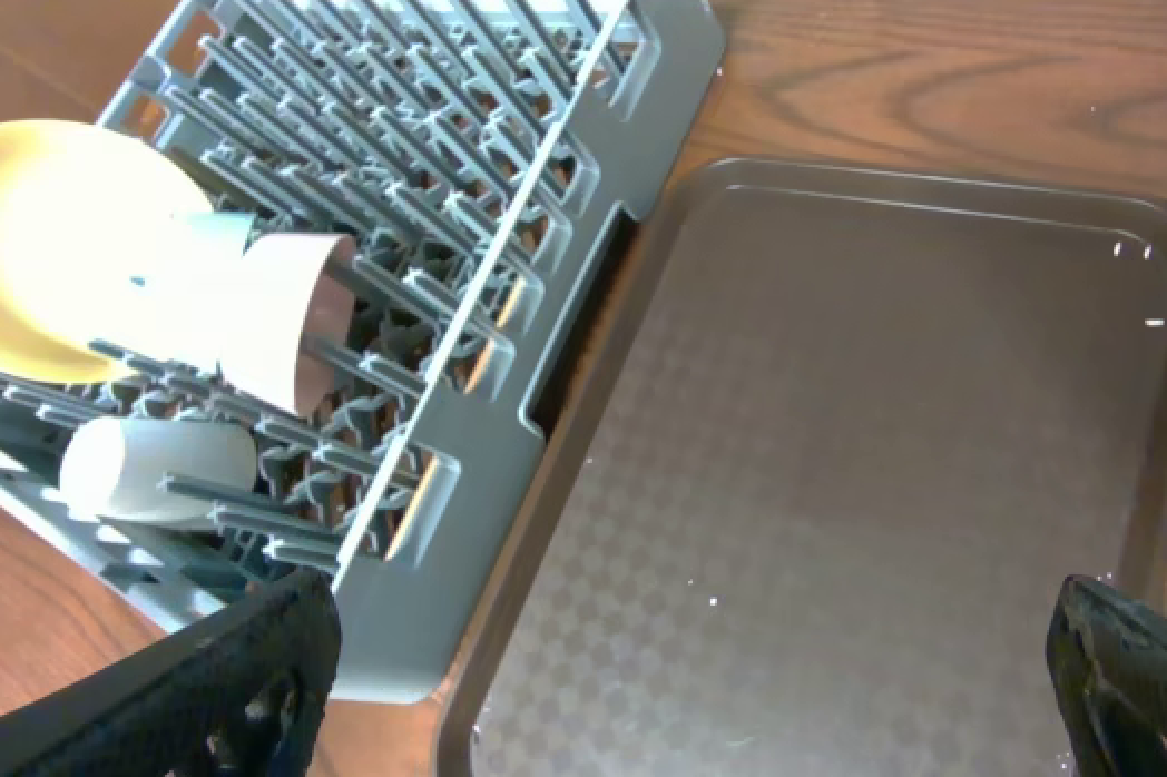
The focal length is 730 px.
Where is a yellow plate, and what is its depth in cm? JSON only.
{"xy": [83, 190], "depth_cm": 51.3}
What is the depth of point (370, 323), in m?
0.495
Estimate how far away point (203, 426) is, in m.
0.479
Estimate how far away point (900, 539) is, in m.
0.344
